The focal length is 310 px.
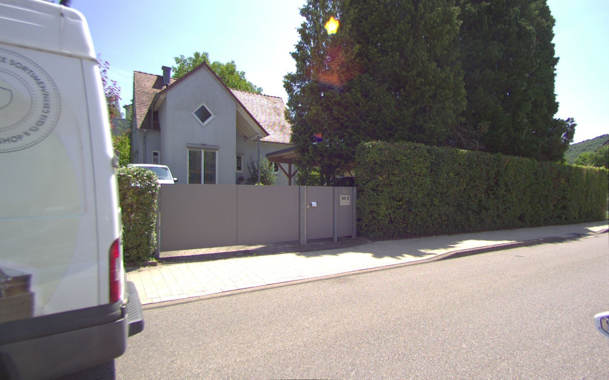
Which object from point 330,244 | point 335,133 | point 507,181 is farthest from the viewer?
point 507,181

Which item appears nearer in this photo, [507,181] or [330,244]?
[330,244]

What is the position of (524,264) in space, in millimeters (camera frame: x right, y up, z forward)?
(4556, -1445, 6530)

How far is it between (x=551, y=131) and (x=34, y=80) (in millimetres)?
21579

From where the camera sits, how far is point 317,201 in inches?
333

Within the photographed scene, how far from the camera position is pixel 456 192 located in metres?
10.7

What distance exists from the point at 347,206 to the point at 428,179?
9.51 feet

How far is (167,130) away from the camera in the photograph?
7.02ft

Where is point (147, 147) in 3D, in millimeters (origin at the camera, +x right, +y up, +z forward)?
(-1059, 287, 2079)

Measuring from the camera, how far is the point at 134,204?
1998 mm

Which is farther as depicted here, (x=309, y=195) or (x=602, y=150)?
(x=602, y=150)

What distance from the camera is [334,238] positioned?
342 inches

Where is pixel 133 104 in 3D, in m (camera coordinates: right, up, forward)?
(-1.14, 0.55, 2.04)

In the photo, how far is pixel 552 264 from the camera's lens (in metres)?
6.57

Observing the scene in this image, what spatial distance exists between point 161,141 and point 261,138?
20.9m

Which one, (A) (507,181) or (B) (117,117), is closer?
(B) (117,117)

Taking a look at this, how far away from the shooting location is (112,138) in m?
1.96

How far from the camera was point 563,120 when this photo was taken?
50.1ft

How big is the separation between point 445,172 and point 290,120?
552cm

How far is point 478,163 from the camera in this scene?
11085 mm

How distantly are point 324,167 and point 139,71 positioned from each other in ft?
30.7

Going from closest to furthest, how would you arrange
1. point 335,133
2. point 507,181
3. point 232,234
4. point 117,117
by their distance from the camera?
point 117,117 → point 232,234 → point 335,133 → point 507,181

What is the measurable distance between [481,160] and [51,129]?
1233 centimetres
